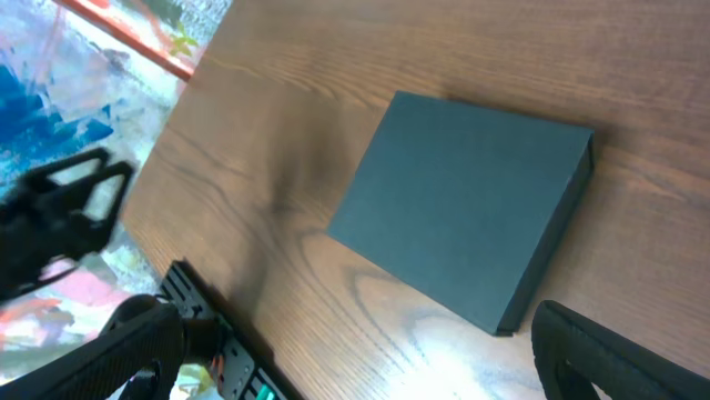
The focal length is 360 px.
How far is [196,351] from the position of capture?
19.38 inches

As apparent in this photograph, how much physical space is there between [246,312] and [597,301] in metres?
0.452

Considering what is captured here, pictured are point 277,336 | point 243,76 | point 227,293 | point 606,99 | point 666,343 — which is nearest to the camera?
point 666,343

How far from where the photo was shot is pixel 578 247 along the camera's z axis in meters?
0.336

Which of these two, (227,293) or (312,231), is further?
(227,293)

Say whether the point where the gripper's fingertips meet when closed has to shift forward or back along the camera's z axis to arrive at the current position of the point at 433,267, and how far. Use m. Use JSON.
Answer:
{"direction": "forward", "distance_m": 0.227}

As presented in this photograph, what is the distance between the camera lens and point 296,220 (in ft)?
1.799

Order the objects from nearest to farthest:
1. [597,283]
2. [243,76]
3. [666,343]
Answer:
[666,343] < [597,283] < [243,76]

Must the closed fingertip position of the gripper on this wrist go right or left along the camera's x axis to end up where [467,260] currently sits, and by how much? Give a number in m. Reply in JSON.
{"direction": "right", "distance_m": 0.099}

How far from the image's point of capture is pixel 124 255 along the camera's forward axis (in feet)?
3.235

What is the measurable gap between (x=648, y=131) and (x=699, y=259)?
0.120m

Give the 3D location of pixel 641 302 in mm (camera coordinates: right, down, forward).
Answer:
(244, 88, 299)

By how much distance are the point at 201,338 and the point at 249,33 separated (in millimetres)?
640

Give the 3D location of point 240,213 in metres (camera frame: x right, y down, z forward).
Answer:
(-0.195, 0.027, 0.629)

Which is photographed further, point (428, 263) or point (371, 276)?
point (371, 276)

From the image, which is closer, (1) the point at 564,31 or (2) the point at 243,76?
(1) the point at 564,31

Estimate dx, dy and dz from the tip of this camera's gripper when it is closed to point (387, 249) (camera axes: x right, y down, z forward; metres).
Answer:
(0.035, 0.015, 0.258)

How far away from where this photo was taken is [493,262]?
0.294 meters

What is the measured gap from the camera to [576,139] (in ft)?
0.945

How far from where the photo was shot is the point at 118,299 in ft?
3.348

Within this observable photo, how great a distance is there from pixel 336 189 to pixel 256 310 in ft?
0.717

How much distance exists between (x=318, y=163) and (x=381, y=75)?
164 mm

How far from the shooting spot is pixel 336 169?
0.534 m

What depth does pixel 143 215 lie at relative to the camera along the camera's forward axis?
2.707ft

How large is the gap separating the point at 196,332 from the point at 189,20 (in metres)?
0.756

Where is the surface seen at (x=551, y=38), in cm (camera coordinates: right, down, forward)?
(23.0, -18.3, 41.0)

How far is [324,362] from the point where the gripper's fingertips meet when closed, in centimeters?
39.6
